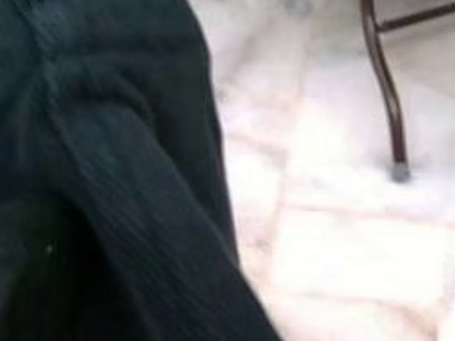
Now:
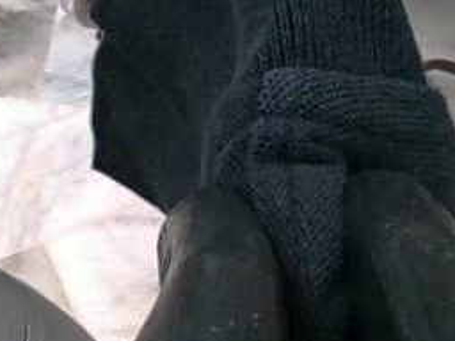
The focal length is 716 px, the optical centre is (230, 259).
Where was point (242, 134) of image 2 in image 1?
on the gripper
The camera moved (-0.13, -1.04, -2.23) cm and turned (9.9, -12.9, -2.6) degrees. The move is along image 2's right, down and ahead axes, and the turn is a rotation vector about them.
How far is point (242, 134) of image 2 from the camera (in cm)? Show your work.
Same point in image 1: it moves with the camera, so can't triangulate
Estimated depth ≈ 8.8 cm
